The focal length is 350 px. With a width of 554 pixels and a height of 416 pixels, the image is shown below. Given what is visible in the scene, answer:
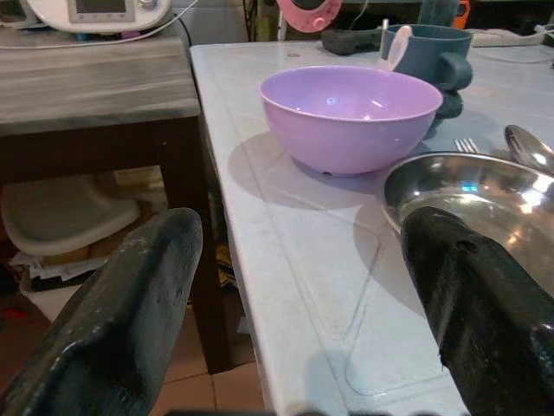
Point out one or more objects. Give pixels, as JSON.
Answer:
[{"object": "purple bowl", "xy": [351, 117]}]

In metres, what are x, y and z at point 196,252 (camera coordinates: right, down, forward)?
(-0.023, 0.013, 0.101)

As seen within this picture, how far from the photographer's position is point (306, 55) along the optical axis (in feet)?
2.026

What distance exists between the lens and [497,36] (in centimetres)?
70.9

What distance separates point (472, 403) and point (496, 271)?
27 mm

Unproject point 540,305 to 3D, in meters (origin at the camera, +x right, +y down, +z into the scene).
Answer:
(0.044, 0.017, 0.059)

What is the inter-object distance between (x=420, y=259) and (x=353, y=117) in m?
0.256

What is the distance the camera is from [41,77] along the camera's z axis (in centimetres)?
50.5

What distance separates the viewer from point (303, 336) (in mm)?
169

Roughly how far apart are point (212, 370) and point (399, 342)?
80.9 centimetres

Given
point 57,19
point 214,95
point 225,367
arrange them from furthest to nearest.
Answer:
point 225,367, point 57,19, point 214,95

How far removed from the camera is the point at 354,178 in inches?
11.14

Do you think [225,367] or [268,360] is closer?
[268,360]

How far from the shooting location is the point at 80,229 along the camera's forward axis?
85.3 cm

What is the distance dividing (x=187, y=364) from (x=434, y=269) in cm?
93.1

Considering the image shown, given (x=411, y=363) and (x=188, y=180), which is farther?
(x=188, y=180)

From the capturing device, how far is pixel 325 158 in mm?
256

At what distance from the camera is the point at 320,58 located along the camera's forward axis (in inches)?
23.96
